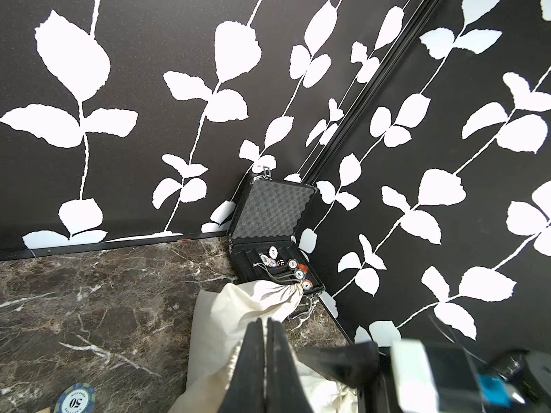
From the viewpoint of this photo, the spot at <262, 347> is 8 cm away.
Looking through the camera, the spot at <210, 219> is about 73 cm away.
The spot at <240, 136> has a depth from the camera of 58 cm.
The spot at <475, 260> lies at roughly 60 cm from the camera.
